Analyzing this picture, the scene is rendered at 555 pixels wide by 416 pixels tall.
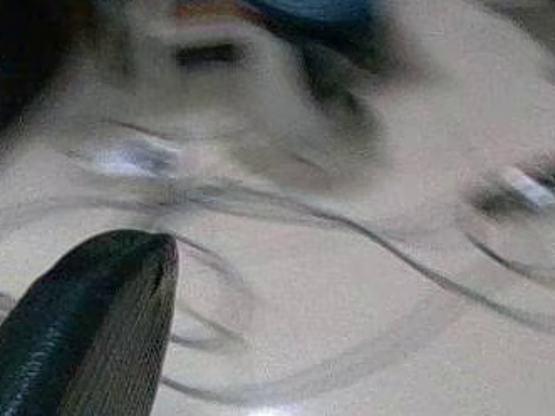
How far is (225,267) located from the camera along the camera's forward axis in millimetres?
1036

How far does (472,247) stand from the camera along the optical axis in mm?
1064

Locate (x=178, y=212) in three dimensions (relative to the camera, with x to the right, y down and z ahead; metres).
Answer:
(-0.156, 0.006, 1.115)

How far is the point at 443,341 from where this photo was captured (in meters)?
0.945

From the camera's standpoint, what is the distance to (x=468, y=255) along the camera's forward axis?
1051 mm

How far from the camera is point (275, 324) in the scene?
970mm

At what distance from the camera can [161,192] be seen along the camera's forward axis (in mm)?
1143

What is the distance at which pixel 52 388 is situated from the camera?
0.213 ft

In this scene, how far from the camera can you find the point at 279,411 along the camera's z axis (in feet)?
2.905

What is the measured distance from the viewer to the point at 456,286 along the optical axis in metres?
1.011
